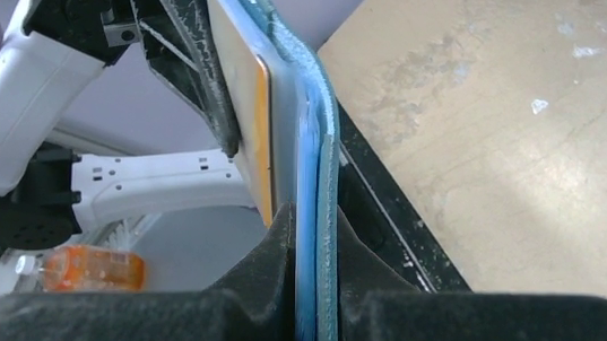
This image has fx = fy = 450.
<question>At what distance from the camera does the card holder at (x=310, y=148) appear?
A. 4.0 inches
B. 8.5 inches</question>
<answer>A</answer>
